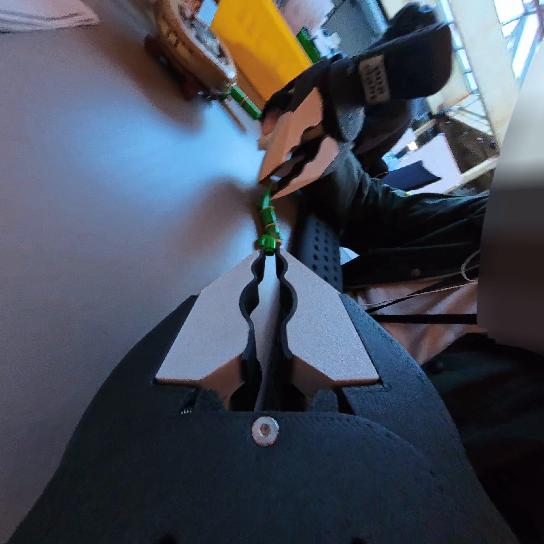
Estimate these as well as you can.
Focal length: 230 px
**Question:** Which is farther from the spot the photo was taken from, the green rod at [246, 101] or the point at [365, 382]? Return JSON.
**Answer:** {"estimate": "green rod at [246, 101]"}

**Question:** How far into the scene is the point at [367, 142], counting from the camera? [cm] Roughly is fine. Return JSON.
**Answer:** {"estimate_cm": 102}

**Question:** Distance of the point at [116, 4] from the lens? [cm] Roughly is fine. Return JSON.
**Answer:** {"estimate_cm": 26}

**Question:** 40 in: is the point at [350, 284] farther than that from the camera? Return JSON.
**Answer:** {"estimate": false}

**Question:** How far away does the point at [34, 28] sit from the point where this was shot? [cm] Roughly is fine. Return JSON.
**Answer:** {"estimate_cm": 17}

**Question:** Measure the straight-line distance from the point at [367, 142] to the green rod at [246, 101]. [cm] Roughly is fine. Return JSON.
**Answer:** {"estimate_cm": 87}

